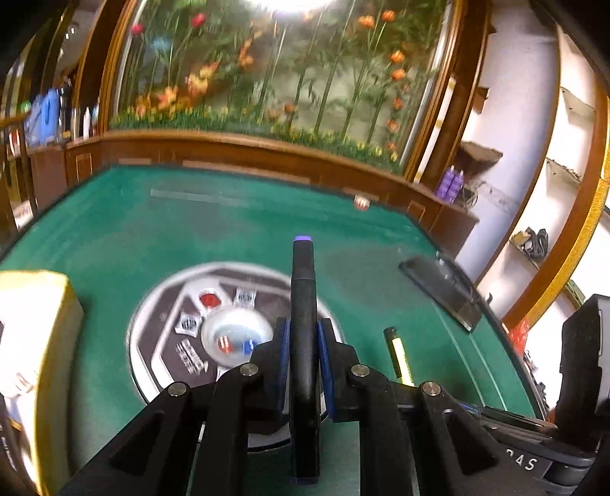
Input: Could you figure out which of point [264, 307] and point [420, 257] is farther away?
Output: Point [420, 257].
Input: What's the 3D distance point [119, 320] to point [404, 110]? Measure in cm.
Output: Somewhere around 147cm.
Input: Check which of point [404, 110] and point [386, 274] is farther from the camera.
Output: Point [404, 110] is the farther one.
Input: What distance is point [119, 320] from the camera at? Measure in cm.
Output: 16cm or so.
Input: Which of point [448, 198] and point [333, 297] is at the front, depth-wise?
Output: The closer one is point [333, 297].
